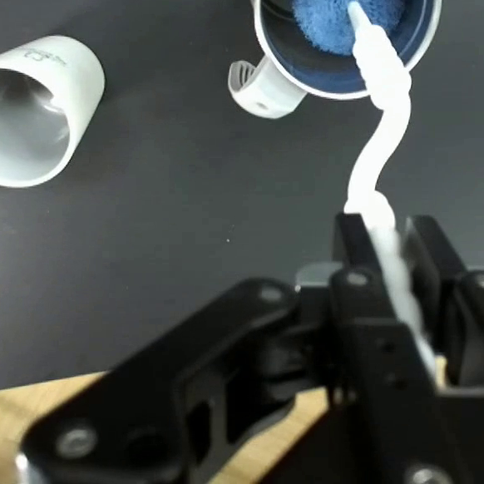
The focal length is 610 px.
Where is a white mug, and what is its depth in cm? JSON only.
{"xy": [22, 94], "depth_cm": 49.5}
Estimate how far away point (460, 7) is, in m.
0.50
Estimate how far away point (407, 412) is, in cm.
8.1
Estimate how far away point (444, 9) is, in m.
0.50
